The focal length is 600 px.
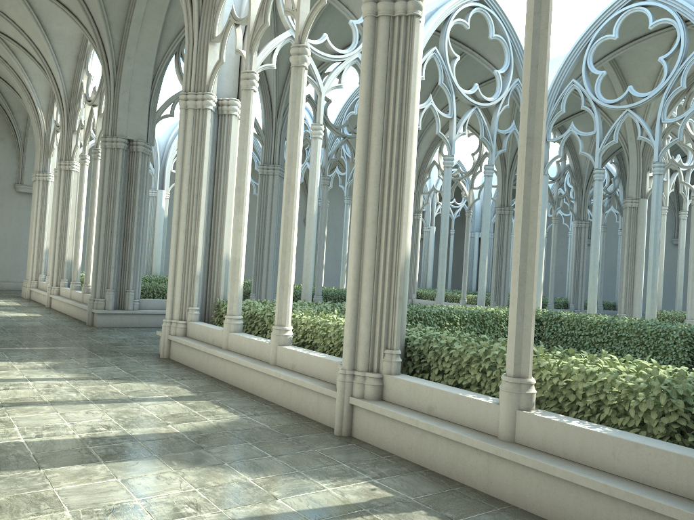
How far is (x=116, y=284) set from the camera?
513 inches

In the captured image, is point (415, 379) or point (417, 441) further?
point (415, 379)

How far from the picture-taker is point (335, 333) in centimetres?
664

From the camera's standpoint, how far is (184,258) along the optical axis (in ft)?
30.0

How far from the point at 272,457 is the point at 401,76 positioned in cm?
345

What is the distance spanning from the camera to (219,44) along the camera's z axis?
9.40m

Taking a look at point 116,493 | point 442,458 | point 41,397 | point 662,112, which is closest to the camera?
point 116,493

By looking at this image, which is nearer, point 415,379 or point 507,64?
point 415,379

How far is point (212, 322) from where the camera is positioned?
30.6ft

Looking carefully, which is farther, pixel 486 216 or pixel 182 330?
pixel 486 216

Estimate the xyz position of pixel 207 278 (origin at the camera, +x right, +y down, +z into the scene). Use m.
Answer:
(-2.19, 0.29, 9.39)

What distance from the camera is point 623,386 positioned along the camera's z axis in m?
4.03

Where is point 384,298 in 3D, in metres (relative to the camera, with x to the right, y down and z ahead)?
(0.34, 0.34, 5.40)

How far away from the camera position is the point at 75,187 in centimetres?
1673

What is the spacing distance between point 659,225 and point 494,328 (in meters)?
3.87

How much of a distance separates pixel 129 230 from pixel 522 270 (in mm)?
10701

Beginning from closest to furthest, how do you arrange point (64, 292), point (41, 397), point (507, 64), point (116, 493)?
point (116, 493)
point (41, 397)
point (507, 64)
point (64, 292)

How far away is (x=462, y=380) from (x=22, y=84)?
1905 centimetres

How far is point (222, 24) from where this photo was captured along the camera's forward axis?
9.67m

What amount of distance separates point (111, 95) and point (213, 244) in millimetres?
5655

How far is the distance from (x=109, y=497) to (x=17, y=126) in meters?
22.9

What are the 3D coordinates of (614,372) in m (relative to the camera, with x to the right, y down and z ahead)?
(1.88, 0.79, 4.24)

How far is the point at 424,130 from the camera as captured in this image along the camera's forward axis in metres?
18.0
